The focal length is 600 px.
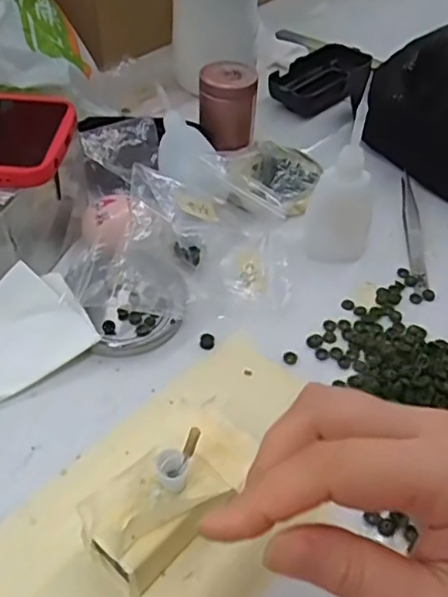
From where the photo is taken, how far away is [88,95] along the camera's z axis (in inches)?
19.44

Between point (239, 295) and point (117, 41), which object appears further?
point (117, 41)

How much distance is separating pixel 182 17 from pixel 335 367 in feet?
1.129

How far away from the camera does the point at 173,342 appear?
35.7 cm

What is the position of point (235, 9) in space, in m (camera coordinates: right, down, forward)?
(0.010, -0.249, 0.515)

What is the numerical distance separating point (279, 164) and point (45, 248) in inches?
7.27

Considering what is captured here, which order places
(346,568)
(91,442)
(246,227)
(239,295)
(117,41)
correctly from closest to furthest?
(346,568) → (91,442) → (239,295) → (246,227) → (117,41)

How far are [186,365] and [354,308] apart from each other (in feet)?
0.376

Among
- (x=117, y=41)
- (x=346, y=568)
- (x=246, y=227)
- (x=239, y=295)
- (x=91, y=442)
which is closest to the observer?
(x=346, y=568)

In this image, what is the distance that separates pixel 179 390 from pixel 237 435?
2.37 inches

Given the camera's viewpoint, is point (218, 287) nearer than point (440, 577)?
No

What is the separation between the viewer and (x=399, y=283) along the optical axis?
398mm

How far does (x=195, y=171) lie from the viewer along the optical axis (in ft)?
1.377

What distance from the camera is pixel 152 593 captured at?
266mm

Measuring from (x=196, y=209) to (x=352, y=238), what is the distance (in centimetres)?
10.8

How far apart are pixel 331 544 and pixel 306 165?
1.118ft

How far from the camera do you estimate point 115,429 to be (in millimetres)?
320

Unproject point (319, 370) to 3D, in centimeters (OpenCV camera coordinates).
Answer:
(5.6, 4.2, 35.1)

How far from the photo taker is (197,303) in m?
0.372

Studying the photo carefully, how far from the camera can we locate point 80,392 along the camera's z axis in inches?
13.13

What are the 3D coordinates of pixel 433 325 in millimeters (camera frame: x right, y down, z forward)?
(131, 17, 373)

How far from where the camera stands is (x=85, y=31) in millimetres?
554
